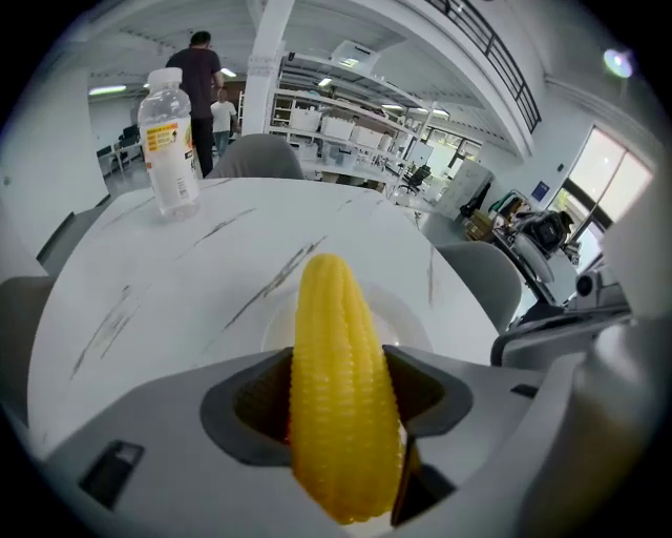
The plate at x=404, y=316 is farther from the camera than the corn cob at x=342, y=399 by 10cm.
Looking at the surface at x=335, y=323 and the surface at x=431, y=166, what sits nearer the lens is the surface at x=335, y=323.
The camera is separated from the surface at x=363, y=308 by 10cm.
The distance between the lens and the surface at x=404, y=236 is 29cm.
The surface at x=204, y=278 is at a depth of 13cm.
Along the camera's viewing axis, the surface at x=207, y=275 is 13cm out.
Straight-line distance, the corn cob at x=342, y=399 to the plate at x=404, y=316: 13cm.
